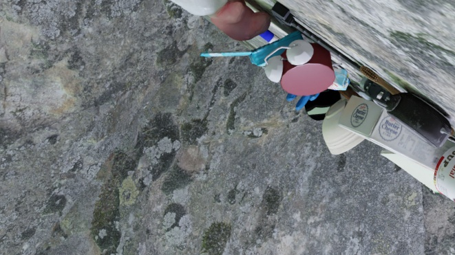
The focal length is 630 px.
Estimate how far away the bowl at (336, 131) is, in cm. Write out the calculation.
Opposite edges: (342, 98), (342, 153)
Real size: about 12.3 cm
Size in the image = 153 - 98 = 55 px
Depth = focal length * real size / size in the image = 630 * 12.3 / 55 = 140.9 cm
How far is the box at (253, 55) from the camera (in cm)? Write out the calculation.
Opposite edges: (202, 56), (301, 34)
Real size: about 18.7 cm
Size in the image = sqrt((301 - 202)^2 + (56 - 34)^2) = 101 px
Depth = focal length * real size / size in the image = 630 * 18.7 / 101 = 116.6 cm
